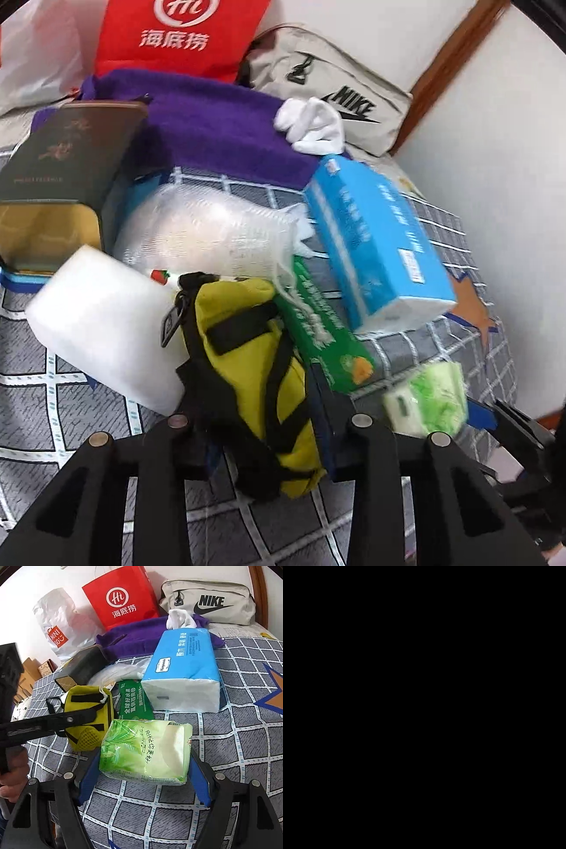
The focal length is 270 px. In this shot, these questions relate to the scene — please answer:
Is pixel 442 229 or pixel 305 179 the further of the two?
pixel 442 229

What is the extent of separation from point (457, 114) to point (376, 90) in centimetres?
30.4

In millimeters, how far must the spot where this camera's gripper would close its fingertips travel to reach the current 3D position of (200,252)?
83

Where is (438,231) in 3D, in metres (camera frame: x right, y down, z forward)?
(0.267, -0.093, 0.398)

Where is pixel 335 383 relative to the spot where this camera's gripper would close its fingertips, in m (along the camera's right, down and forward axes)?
(0.040, 0.017, 0.027)

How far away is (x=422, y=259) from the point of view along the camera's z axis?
0.184 metres

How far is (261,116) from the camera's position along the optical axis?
341mm

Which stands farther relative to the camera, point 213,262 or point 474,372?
point 474,372

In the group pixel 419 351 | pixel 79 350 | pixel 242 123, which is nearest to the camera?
pixel 79 350

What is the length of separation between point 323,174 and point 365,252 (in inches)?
3.81

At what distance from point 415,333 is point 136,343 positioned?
22.5 cm

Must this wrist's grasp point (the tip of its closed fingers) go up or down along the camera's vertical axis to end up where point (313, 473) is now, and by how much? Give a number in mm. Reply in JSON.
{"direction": "down", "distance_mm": 33}

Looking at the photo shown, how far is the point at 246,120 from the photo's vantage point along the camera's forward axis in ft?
1.037

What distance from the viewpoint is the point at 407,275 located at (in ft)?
0.540

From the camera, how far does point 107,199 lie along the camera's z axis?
0.349 feet

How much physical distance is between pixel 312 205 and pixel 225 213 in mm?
105

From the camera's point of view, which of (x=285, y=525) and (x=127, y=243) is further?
(x=127, y=243)

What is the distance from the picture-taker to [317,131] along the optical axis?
0.306 m

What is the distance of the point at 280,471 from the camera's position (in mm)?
83

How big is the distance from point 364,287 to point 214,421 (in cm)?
14.0

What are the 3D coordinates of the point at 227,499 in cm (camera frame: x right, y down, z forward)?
(-2.6, 10.6, 9.8)

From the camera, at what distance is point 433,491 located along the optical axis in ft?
0.145

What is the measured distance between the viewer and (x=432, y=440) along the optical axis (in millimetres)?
60

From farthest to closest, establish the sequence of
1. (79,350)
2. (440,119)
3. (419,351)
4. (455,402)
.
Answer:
(440,119)
(419,351)
(455,402)
(79,350)

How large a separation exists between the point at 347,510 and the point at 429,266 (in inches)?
7.17

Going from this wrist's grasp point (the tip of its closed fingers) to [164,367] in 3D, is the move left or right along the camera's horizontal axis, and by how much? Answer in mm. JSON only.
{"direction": "left", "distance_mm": 42}

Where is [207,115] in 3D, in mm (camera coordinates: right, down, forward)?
(-93, -218, 287)
